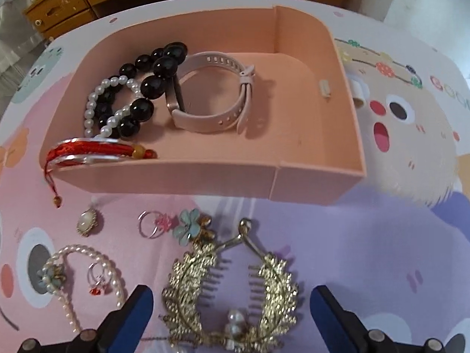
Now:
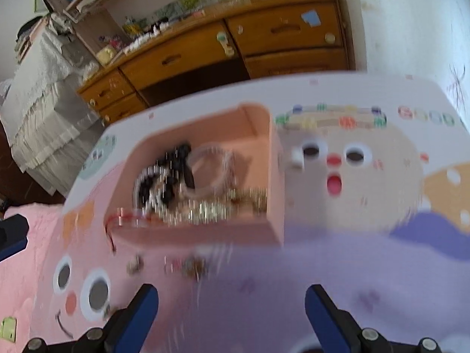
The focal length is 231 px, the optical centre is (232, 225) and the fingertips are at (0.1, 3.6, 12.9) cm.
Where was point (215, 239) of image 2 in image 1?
[225, 187]
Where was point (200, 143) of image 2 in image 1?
[195, 50]
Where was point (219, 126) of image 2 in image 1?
[234, 29]
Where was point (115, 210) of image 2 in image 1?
[62, 144]
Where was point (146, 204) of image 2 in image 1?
[106, 129]
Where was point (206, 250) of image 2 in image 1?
[210, 203]
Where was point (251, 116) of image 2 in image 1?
[283, 24]
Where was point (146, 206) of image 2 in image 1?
[105, 131]
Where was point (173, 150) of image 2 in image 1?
[155, 53]
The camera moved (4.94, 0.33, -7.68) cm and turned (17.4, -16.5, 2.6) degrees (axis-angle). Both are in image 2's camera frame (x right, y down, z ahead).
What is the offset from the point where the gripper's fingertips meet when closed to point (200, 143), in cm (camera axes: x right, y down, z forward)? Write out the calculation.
Same point in image 1: (195, 50)
Lens distortion: too large to triangulate
Depth ~ 25.8 cm
Right of the camera ~ -3.7 cm
Down from the camera ~ -9.5 cm
Offset = (right, down, depth) - fingertips = (-3.7, -9.5, 25.8) - (0.1, 3.6, 12.9) = (-3.8, -13.1, 12.9) cm
Between the fingers? no
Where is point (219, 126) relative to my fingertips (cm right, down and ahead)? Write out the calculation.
Same point in image 1: (234, 29)
Lens distortion: large, but it has little effect on this depth
Without the rotation = (234, 29) rotated by (-17.4, 16.5, -2.6) degrees = (290, 122)
Disparity in x = 290 - 219 = 71 px
Pixels from centre = 290 - 232 = 58 px
Depth = (focal length * move right - pixels from centre * move ahead) / disparity = (231 * 4.94 - 58 * (-7.68)) / 71 = (1141.14 - (-445.44)) / 71 = 1586.58 / 71 = 22.3 cm
Right of the camera ~ -1.3 cm
Down from the camera ~ -10.2 cm
Offset = (right, down, depth) - fingertips = (-1.3, -10.2, 22.3) - (0.1, 3.6, 12.9) = (-1.4, -13.8, 9.4) cm
Between the fingers? no
